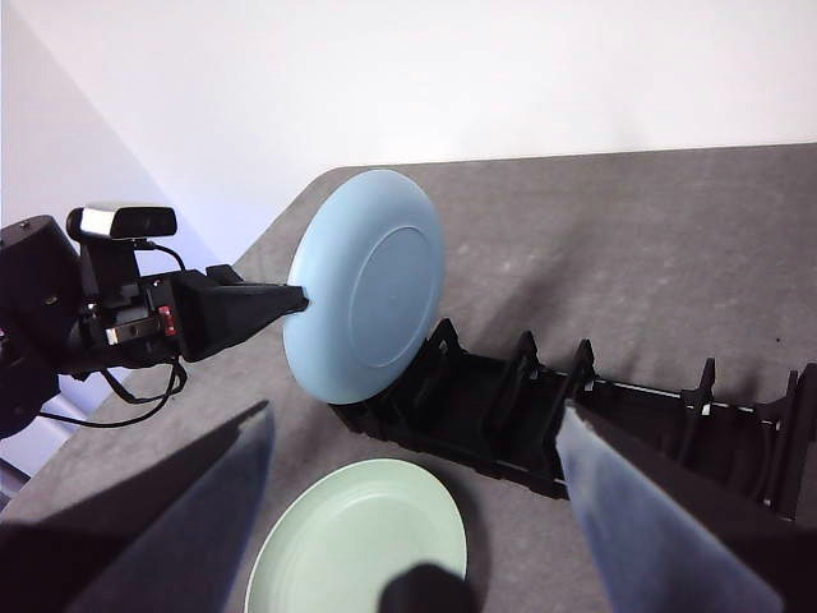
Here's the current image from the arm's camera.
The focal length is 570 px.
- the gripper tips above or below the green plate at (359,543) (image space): above
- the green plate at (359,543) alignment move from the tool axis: left 5.2cm, down 31.3cm
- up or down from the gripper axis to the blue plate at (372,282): down
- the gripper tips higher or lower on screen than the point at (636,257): lower
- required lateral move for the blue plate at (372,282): left
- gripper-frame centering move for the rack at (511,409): right 8.6cm, down 20.8cm
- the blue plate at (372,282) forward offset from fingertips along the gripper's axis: 29.5cm
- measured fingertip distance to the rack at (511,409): 40.9cm
